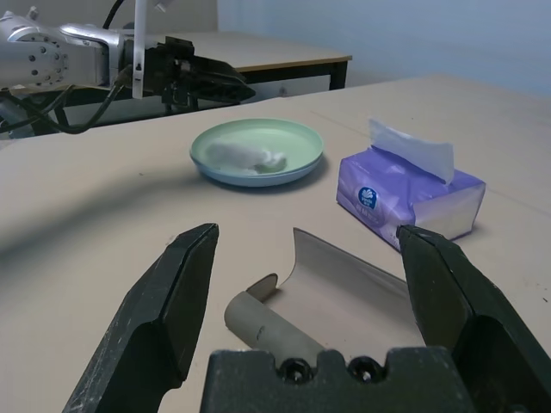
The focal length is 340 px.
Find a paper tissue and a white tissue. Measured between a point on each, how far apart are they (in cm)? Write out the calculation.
Paper tissue: pixel (405, 181), depth ~ 33.7 cm
White tissue: pixel (433, 157), depth ~ 31.0 cm
Difference across the image ~ 2.6 cm
Depth difference = 33.7 - 31.0 = 2.7 cm
Total distance = sqrt(difference across the image**2 + depth difference**2) = sqrt(2.6**2 + 2.7**2) = 3.7 cm
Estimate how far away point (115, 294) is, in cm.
27.7
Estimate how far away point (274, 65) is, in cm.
128.6
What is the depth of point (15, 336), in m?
0.24
